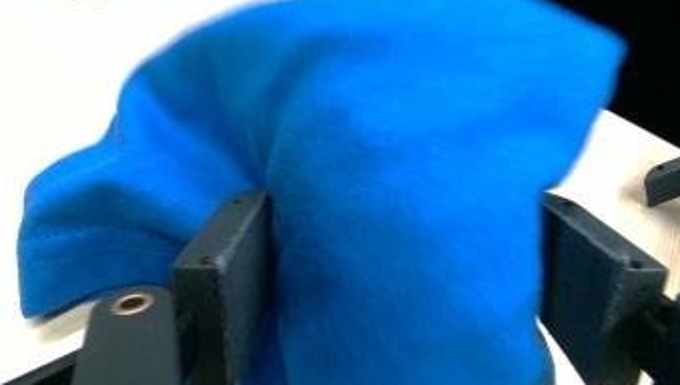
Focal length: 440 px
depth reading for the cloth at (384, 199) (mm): 76
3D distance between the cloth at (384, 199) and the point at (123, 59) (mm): 203
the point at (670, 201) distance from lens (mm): 252
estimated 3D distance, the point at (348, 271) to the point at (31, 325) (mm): 94
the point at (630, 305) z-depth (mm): 63
